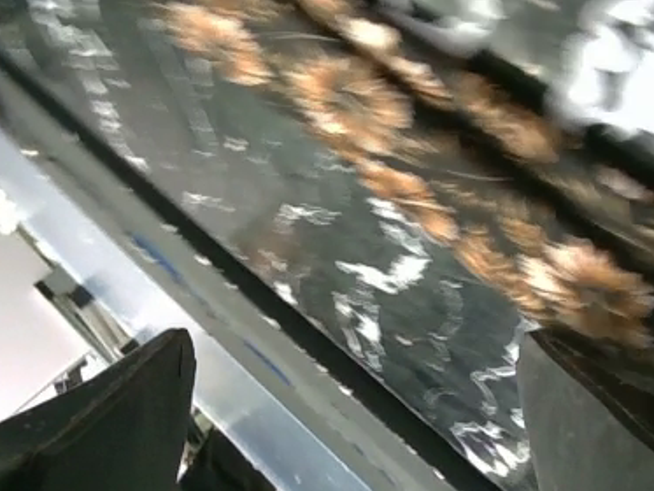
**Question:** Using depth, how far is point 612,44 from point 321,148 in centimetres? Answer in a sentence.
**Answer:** My estimate is 9.9 cm.

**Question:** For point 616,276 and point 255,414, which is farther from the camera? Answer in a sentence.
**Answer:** It's point 255,414.

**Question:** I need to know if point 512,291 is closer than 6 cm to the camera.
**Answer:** No

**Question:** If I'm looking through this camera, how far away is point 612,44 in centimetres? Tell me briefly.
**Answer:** About 9.9 cm from the camera.

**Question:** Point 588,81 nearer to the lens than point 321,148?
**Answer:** Yes

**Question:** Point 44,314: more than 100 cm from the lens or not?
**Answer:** Yes

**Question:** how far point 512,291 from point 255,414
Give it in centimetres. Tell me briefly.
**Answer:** Just about 44.3 cm.

